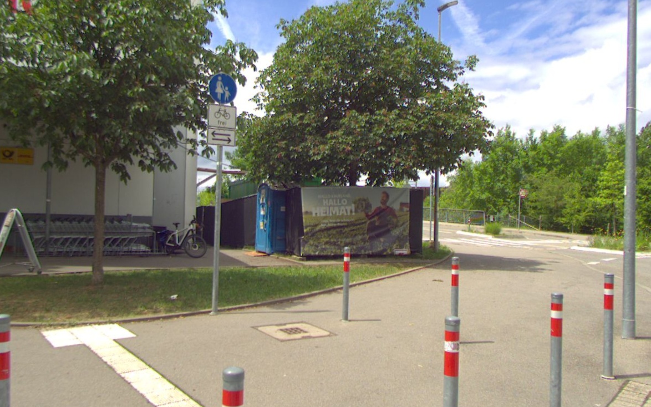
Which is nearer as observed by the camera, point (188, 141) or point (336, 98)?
point (188, 141)

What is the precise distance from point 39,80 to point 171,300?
4.02 meters

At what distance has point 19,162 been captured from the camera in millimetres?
17647

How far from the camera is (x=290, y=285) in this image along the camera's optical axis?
9.50m

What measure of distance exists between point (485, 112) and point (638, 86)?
1062 cm

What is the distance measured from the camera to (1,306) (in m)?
7.57

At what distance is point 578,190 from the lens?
4096 centimetres

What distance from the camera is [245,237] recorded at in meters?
20.2

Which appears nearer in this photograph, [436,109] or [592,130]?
[436,109]

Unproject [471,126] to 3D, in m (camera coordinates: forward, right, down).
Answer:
(14.05, 3.59, -1.84)

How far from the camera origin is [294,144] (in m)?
15.0

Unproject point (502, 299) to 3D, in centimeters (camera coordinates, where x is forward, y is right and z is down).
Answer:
(896, 277, 146)

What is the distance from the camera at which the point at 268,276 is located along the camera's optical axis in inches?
422

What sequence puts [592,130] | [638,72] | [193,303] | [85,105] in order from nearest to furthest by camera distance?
[638,72]
[193,303]
[85,105]
[592,130]

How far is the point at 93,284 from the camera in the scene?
9411 mm

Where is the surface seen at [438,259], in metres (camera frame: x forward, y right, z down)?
(16.14, 3.20, 1.55)

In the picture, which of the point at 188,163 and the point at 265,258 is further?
the point at 188,163

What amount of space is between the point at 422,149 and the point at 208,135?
782 centimetres

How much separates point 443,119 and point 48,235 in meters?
11.3

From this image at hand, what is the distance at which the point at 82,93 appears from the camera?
8.52 meters

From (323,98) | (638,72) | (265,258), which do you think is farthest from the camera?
(323,98)

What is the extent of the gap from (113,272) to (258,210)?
7.04 m

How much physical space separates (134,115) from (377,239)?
8.95 metres
